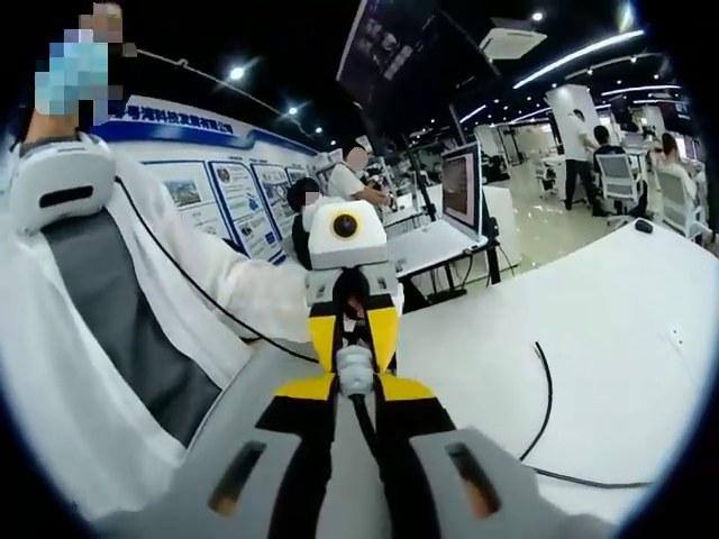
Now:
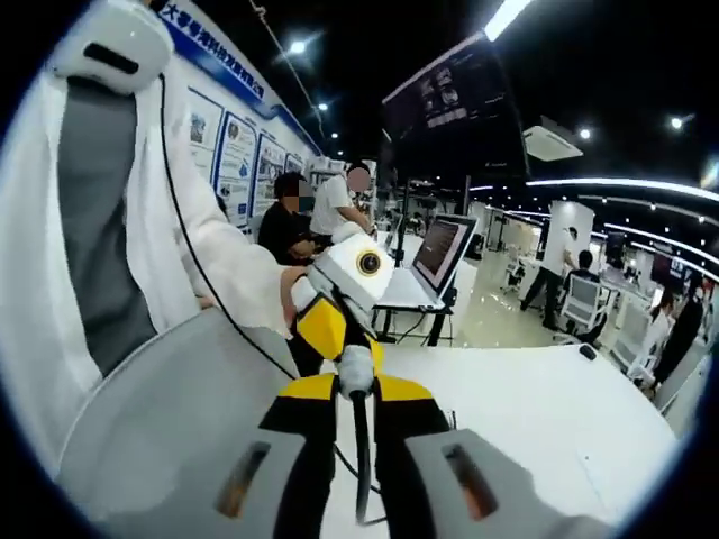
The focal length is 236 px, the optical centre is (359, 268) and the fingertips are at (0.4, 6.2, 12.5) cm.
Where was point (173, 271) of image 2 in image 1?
[212, 328]
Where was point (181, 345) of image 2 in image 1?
[249, 387]
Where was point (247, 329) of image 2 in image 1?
[302, 347]
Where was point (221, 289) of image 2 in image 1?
[269, 317]
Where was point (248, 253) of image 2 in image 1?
[278, 275]
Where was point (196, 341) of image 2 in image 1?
[262, 378]
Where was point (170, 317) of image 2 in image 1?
[228, 369]
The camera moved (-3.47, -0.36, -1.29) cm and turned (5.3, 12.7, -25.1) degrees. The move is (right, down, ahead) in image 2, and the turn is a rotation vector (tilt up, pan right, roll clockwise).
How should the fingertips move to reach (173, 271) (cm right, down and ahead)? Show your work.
Match in image 1: (212, 328)
Lens distortion: too large to triangulate
Depth by eye ≈ 21.7 cm
Right of the camera ≈ -22.2 cm
Down from the camera ≈ 0.3 cm
From the fingertips = (right, down, depth) − fingertips = (-22.2, 0.3, 21.7) − (0.4, 6.2, 12.5) = (-22.6, -5.9, 9.2) cm
Is that point where the fingertips would close? no
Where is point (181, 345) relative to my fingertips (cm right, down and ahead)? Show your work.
Match in image 1: (249, 387)
Lens distortion: too large to triangulate
Depth by eye ≈ 19.1 cm
Right of the camera ≈ -19.2 cm
Down from the camera ≈ 8.3 cm
From the fingertips = (right, down, depth) − fingertips = (-19.2, 8.3, 19.1) − (0.4, 6.2, 12.5) = (-19.6, 2.1, 6.6) cm
Is that point where the fingertips would close? no
